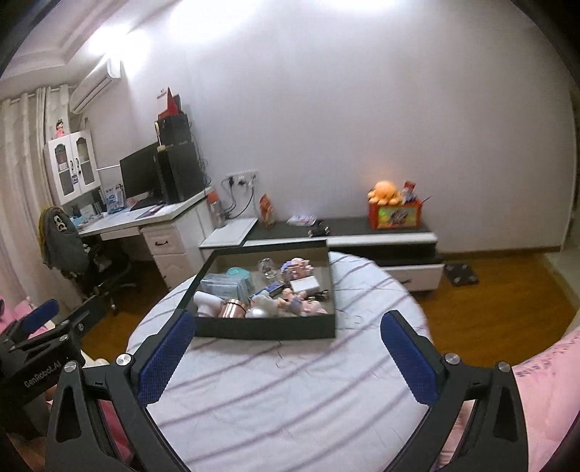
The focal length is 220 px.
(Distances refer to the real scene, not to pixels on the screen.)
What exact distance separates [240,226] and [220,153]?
54.7cm

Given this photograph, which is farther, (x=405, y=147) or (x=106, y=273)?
(x=106, y=273)

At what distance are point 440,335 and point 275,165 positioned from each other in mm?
1457

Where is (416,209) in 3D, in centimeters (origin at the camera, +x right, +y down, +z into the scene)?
(78.9, -23.7, 117.1)

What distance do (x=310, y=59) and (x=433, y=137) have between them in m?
0.941

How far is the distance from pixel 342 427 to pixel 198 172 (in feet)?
5.231

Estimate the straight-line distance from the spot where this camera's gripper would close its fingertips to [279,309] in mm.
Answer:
251

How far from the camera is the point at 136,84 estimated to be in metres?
1.196

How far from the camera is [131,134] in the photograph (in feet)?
4.722

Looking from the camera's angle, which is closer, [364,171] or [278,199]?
[364,171]

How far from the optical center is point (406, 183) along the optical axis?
50.58 inches

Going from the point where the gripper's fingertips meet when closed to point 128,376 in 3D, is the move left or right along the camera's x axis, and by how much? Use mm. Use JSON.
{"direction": "left", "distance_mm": 59}

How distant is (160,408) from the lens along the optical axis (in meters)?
0.230

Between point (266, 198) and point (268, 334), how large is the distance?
48.88 inches

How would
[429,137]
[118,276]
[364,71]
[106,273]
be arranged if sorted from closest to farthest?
[364,71] < [429,137] < [106,273] < [118,276]

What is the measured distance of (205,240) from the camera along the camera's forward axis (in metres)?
1.437

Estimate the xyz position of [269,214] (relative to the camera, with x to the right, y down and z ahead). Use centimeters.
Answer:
(-11.0, -23.1, 150.3)

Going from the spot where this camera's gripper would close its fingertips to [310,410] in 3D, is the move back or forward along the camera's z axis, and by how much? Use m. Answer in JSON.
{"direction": "forward", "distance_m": 0.097}

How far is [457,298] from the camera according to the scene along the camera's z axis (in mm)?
1117

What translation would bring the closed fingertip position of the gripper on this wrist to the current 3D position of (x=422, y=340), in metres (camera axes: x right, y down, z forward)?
(0.058, 0.003, -0.051)

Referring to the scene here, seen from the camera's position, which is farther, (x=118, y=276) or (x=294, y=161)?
(x=118, y=276)

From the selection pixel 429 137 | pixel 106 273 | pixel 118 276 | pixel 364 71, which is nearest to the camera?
pixel 364 71

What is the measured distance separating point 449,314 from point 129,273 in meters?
2.883

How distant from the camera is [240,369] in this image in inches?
11.77

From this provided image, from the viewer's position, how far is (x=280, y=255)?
1.731 feet

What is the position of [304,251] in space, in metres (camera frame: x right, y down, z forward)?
(0.043, 0.005, 0.516)

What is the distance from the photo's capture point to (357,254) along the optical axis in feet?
3.990
